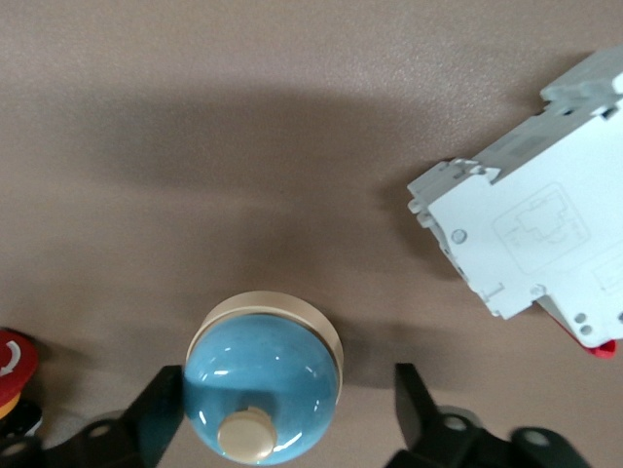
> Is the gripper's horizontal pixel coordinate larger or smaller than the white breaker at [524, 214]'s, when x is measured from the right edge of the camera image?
larger
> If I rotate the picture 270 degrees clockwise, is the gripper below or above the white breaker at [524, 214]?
below
